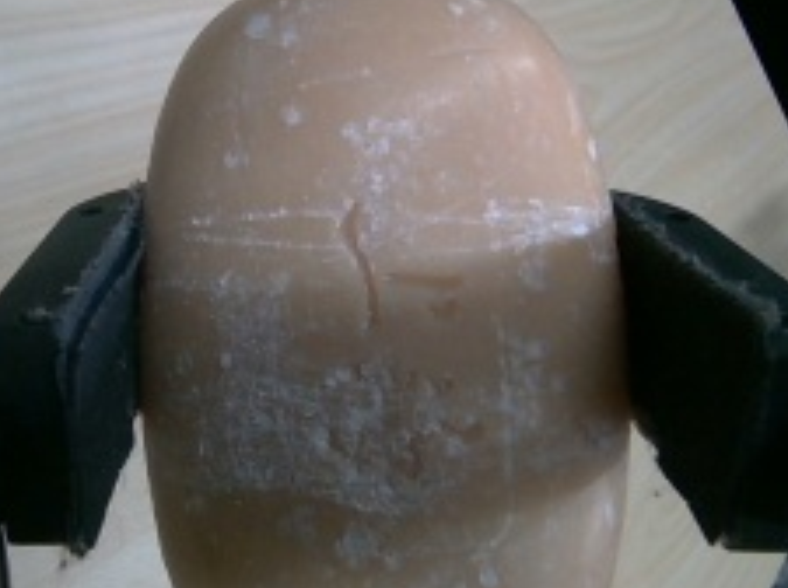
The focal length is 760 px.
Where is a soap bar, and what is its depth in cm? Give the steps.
Position in the image: (383, 337)
Endpoints: (145, 290), (618, 290)
Size in the image = 618 - 145 = 473 px
Physical size ≈ 5.1 cm
Depth = focal length * physical size / size in the image = 760 * 5.1 / 473 = 8.2 cm
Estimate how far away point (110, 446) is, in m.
0.077
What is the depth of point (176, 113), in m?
0.085
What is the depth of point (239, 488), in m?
0.077
